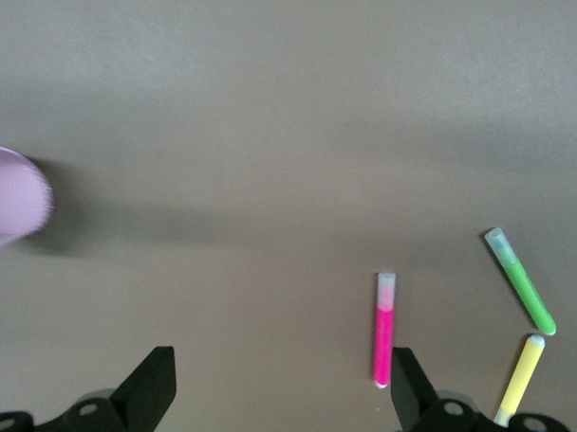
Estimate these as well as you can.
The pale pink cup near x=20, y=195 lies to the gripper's left.
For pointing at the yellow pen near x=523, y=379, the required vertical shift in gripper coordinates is down.
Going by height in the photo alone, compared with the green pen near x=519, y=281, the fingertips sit lower.
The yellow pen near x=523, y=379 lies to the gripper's right.
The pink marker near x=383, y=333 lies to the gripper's right.
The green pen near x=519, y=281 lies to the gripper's right.
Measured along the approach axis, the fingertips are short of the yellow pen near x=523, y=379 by 21.0 cm.
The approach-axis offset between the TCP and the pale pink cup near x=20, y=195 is 14.0 cm.
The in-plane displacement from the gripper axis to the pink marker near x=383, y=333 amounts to 8.7 cm right and 5.6 cm down.
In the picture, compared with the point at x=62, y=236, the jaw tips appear lower.
